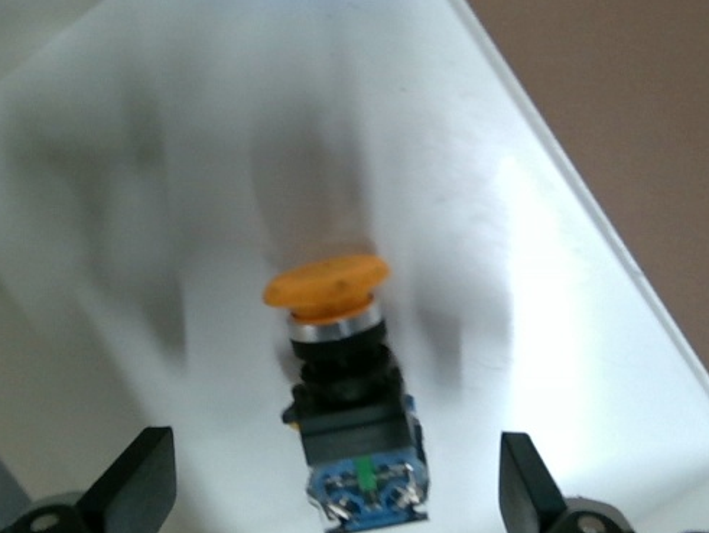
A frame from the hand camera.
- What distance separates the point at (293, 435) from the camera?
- Estimated at 0.204 meters.
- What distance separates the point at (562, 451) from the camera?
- Estimated at 0.196 meters.
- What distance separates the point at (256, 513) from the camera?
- Estimated at 0.211 meters.
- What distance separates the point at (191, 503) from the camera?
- Estimated at 0.213 meters.
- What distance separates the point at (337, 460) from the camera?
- Estimated at 0.169 meters.
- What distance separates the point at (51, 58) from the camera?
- Estimated at 0.190 meters.
